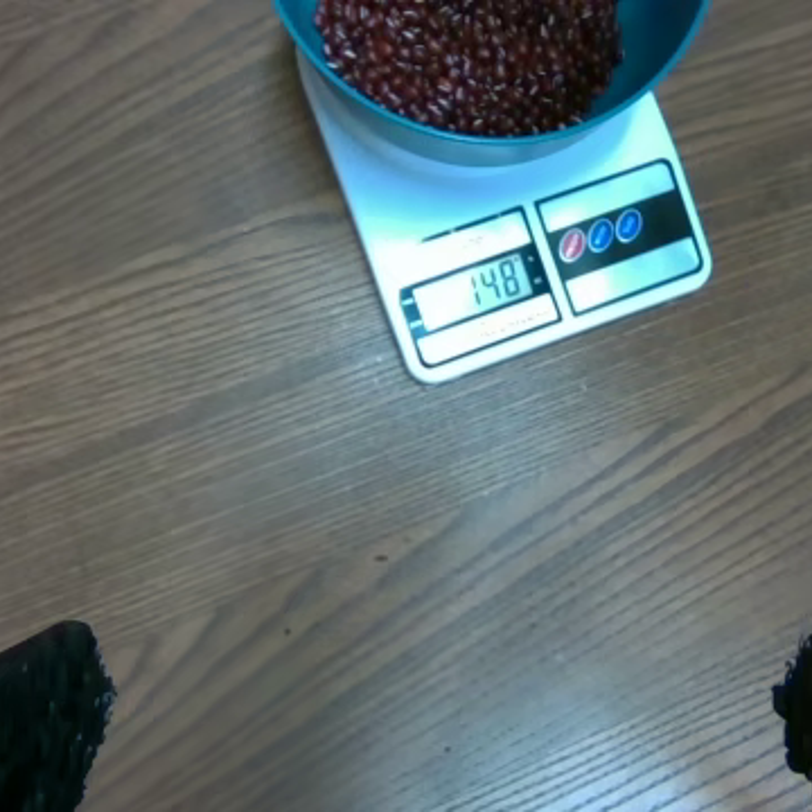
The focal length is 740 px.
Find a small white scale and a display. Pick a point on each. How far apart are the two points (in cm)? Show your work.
Small white scale: at (522, 251), depth ≈ 33.5 cm
Display: at (483, 289), depth ≈ 33.4 cm
Difference in the image plane ≈ 2.5 cm
Depth difference = 33.5 - 33.4 = 0.1 cm
Straight-line distance = √(difference in the image plane² + depth difference²) = √(2.5² + 0.1²) = 2.5 cm
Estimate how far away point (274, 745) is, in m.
0.326
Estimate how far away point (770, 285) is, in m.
0.362
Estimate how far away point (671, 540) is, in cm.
34.8
